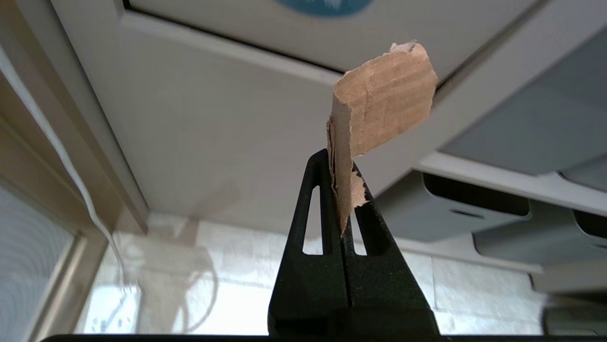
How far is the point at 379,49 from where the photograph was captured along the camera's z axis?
0.272 m

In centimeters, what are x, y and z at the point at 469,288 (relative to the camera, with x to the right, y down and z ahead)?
(48.3, 32.6, 88.2)

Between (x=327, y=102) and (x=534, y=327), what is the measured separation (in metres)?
0.996

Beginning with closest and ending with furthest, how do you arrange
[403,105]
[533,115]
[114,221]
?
[403,105], [533,115], [114,221]

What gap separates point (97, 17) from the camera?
25.4 cm

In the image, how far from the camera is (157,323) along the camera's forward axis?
66.5 cm

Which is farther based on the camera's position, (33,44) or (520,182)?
(520,182)

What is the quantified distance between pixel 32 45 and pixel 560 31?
0.421 metres

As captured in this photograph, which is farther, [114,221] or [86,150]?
[114,221]

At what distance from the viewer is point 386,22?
247 millimetres

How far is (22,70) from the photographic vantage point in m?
0.261

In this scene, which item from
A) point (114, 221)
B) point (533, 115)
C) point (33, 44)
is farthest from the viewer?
point (114, 221)

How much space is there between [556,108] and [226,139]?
397 mm

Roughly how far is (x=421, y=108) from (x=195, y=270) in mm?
717

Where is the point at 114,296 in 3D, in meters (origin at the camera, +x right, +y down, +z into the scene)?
(-0.400, 0.256, 0.648)

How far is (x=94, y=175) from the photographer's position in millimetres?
461

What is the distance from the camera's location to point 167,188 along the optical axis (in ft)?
1.997

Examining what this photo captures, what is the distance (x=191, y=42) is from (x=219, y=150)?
0.632ft

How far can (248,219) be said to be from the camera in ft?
2.378

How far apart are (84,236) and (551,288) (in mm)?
1238

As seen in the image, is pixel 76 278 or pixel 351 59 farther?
pixel 76 278

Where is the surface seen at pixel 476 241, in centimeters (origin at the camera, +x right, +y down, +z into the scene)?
(51.5, 19.3, 90.4)

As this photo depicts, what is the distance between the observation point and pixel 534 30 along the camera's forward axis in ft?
0.743
